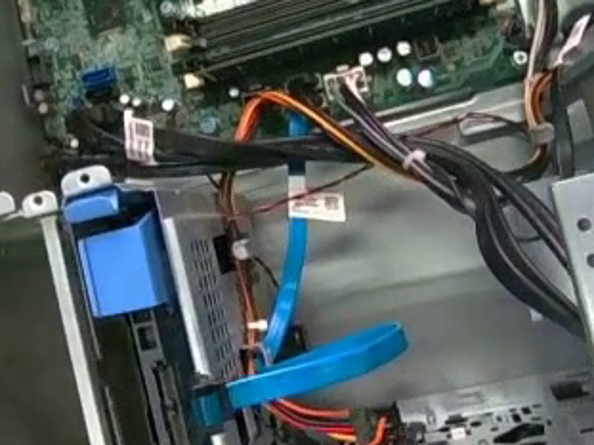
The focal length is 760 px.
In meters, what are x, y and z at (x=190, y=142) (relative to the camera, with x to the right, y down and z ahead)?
(-0.044, -0.033, 0.310)

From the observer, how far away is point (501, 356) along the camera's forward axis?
1.241ft

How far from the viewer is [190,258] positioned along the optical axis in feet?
0.858

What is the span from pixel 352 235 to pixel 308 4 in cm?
11.6

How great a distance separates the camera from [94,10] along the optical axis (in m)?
0.385

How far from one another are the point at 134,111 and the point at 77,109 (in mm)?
51

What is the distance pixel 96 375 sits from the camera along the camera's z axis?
24.8cm

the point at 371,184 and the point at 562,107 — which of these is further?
the point at 371,184

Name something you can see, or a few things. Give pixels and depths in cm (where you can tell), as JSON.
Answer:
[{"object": "cable", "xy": [308, 367]}, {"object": "disk", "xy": [144, 392], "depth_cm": 24.5}]

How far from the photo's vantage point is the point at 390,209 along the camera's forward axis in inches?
15.19

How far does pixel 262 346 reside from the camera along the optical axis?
1.011 feet

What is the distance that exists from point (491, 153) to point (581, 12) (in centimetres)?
7.6

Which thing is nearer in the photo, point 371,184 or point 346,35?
point 346,35

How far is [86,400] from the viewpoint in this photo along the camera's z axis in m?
0.246

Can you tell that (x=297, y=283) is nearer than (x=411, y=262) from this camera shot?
Yes

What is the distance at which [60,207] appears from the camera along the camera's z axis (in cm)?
24.4

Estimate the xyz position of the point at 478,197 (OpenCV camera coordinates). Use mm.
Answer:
(67, -10, 289)

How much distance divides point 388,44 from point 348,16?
0.024 m
